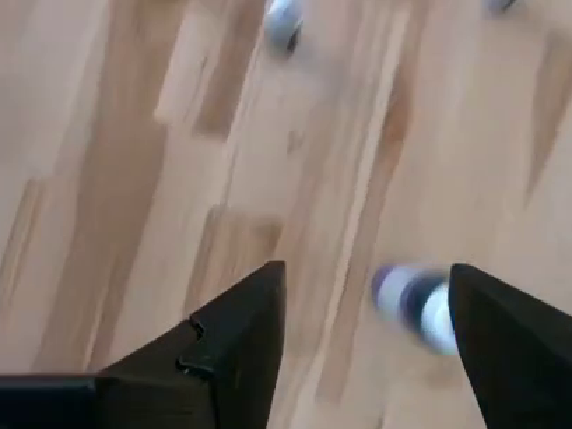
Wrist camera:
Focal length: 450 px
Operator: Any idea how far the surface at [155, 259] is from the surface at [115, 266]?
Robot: 2 cm.
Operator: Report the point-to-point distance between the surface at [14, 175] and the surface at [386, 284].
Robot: 21 cm.
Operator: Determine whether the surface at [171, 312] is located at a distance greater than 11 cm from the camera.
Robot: Yes.
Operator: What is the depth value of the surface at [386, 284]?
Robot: 25 cm.
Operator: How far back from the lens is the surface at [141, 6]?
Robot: 27 cm.
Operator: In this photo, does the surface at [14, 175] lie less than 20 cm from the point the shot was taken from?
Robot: No.
